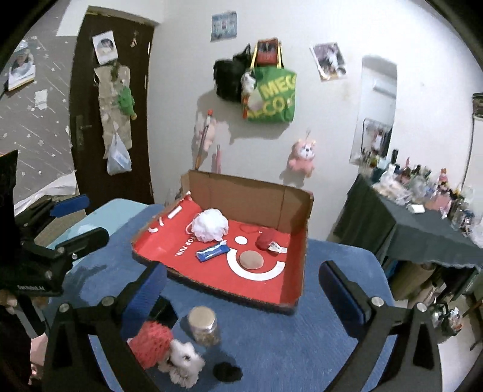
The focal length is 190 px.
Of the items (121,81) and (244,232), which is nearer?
(244,232)

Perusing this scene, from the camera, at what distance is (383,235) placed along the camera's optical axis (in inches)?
25.15

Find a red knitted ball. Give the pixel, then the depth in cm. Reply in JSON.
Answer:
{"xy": [151, 347], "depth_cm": 17.3}

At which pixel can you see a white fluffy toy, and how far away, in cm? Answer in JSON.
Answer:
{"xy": [182, 361], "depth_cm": 17.3}

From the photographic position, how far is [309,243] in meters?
0.482

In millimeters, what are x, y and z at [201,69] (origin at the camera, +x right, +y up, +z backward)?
(-315, 1073, -1091)

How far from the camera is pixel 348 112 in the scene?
0.962 meters

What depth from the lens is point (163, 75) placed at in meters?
1.177

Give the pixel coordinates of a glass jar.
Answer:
(203, 327)

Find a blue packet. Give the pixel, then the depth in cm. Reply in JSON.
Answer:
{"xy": [211, 251], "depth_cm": 40.1}

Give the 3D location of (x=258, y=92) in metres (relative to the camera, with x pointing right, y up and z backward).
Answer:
(0.096, 0.700, -0.949)

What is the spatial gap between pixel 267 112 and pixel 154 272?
113.5cm

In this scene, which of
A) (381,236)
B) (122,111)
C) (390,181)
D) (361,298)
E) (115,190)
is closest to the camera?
(361,298)

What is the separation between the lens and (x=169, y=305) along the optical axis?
0.239 meters

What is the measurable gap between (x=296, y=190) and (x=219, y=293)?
0.984ft

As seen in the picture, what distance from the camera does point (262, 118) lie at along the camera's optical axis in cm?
105.9

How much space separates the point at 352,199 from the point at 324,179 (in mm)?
254

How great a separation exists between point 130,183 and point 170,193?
16.49 inches

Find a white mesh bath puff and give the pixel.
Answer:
(210, 225)

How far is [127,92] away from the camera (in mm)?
1008

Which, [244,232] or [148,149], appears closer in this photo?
[244,232]

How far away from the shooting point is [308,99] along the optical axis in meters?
1.013

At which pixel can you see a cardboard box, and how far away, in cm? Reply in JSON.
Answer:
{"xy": [251, 193], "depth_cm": 49.0}
